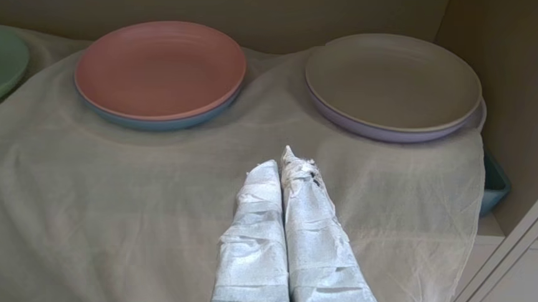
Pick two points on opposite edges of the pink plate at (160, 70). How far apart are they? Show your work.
True size ≈ 19.3 cm
Edges: (75, 70), (245, 70)
Apparent size = 245 - 75 = 170 px
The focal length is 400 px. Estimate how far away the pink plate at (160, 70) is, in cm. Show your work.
Depth = focal length · true size / apparent size = 400 · 19.3 / 170 = 45.4 cm
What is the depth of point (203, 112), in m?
0.415
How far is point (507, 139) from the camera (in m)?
0.447
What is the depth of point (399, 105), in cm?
45.1
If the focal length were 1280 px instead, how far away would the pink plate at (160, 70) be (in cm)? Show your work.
Depth = focal length · true size / apparent size = 1280 · 19.3 / 170 = 145.3 cm
